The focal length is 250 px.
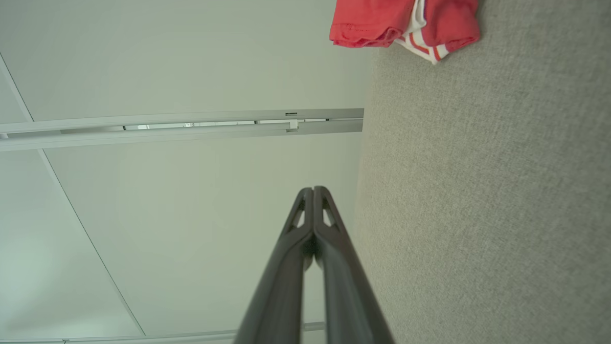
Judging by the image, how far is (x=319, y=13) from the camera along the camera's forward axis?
64.7cm

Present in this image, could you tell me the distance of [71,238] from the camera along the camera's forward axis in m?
0.837

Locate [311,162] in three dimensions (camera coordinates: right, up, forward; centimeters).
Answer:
(2.0, 3.1, 82.2)

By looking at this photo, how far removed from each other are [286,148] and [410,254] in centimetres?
58.2

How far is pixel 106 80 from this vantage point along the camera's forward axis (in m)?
0.667

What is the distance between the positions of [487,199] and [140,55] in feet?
2.656

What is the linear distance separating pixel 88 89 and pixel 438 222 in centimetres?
88.8

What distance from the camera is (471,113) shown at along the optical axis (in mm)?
170

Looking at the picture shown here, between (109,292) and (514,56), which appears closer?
(514,56)

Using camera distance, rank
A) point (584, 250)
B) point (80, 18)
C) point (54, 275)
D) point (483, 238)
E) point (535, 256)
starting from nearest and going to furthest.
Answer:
point (584, 250) → point (535, 256) → point (483, 238) → point (80, 18) → point (54, 275)

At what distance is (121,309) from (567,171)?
1.380 metres

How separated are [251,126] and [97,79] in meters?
0.430

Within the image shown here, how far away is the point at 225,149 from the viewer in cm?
76.3

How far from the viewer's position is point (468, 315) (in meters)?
0.182

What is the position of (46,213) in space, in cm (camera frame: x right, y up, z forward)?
(-85.1, -13.5, 78.5)

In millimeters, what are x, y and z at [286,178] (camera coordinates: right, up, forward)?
(-63, -23, 840)

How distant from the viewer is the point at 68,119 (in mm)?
698

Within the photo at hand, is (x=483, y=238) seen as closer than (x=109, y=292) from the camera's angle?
Yes

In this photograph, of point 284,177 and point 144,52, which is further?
point 284,177

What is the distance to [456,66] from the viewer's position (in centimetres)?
18.2

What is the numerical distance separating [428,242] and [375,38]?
183 mm

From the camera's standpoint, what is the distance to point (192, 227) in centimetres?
86.5

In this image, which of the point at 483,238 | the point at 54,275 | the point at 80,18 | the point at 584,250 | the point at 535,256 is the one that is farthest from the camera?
the point at 54,275
